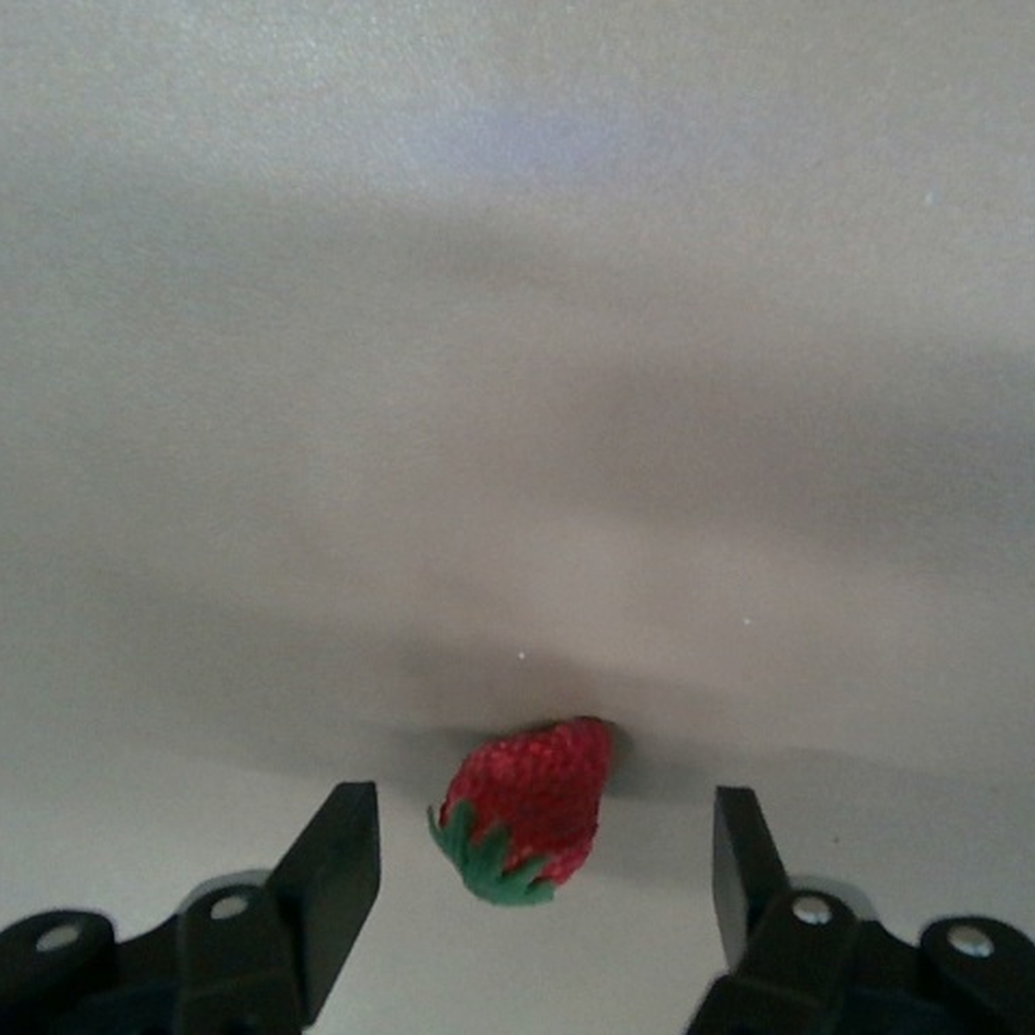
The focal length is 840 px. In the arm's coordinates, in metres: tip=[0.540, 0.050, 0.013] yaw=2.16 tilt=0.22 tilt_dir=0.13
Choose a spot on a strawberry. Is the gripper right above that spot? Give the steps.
Strawberry: pixel (512, 824)
Spot straight below the gripper: (552, 824)
Gap right in the picture: about -0.007 m
Gap up in the picture: about 0.004 m
Picture right, in the arm's axes = (cos(yaw), sin(yaw)) = (cos(2.16), sin(2.16)) = (-0.556, 0.831)
Picture up, in the arm's axes = (-sin(yaw), cos(yaw)) = (-0.831, -0.556)
Move = gap right * picture right + gap up * picture up = -0.007 * (-0.556, 0.831) + 0.004 * (-0.831, -0.556) = (0.001, -0.008) m
New position = tip + move = (0.540, 0.050) + (0.001, -0.008) = (0.541, 0.042) m
Distance to move = sqrt(0.001^2 + (-0.008)^2) = 0.008 m
Lined up (within 0.02 m)? 0.008 < 0.02, so yes
